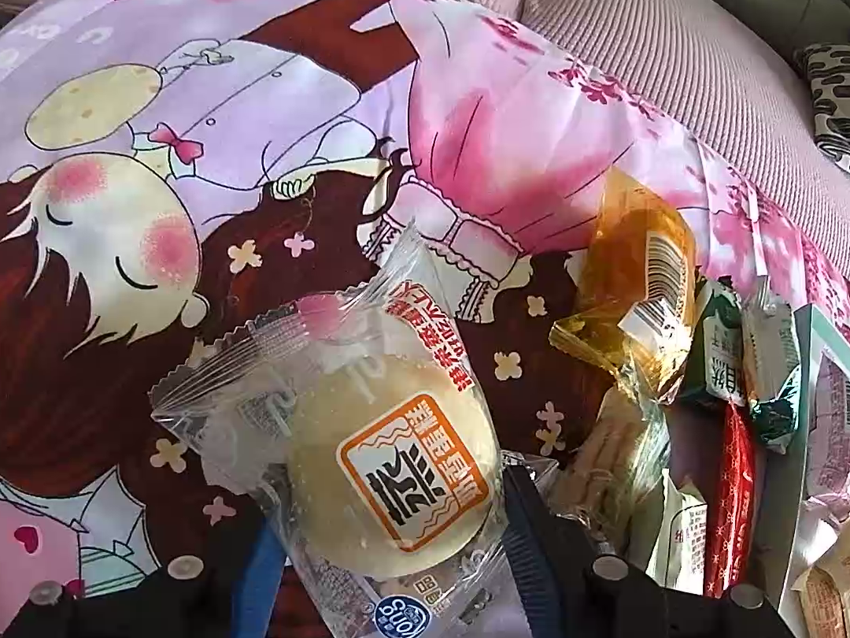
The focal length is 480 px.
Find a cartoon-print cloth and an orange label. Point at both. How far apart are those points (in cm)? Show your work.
Cartoon-print cloth: pixel (208, 133), depth ~ 17.9 cm
Orange label: pixel (409, 464), depth ~ 9.8 cm
Offset in the image plane ~ 14.2 cm
Depth offset = 17.9 - 9.8 = 8.1 cm
Distance = sqrt(offset in the image plane**2 + depth offset**2) = sqrt(14.2**2 + 8.1**2) = 16.3 cm
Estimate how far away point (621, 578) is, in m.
0.070
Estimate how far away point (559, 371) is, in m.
0.188
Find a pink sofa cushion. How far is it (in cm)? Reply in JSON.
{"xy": [615, 9], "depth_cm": 35.9}
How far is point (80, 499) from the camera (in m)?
0.131
